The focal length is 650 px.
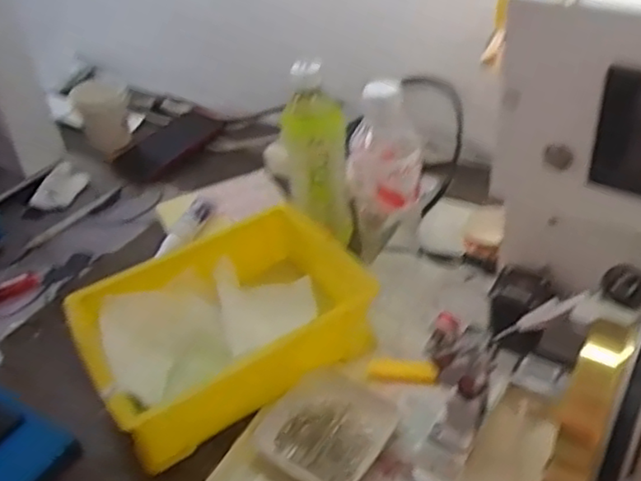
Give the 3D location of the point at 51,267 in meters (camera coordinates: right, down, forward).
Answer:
(-0.293, 0.028, 0.730)

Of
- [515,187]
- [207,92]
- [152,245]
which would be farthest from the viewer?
[207,92]

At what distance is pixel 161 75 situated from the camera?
1.381 meters

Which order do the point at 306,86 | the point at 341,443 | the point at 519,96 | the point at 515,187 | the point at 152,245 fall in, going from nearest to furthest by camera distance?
the point at 519,96 < the point at 515,187 < the point at 341,443 < the point at 306,86 < the point at 152,245

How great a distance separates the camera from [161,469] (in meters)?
0.538

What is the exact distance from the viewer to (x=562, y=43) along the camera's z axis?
0.384m

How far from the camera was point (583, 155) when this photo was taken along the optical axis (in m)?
0.420

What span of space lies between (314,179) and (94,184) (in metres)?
0.325

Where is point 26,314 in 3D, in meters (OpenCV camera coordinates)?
(-0.302, 0.075, 0.694)

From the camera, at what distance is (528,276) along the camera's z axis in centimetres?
52.6

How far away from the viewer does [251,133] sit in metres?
0.954

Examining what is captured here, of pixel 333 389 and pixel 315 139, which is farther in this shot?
pixel 315 139

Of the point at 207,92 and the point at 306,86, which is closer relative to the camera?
the point at 306,86

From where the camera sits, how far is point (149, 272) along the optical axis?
646mm

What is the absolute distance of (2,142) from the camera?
0.830 meters

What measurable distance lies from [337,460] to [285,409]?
0.208ft

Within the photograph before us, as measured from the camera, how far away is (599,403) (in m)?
0.341

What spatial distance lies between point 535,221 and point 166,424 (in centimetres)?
32.9

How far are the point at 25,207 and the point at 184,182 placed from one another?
196 millimetres

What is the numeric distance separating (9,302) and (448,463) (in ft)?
1.563

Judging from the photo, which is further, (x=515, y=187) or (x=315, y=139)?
(x=315, y=139)

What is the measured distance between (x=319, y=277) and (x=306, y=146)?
0.168 metres

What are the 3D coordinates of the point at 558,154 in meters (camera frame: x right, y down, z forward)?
(0.160, -0.058, 0.427)
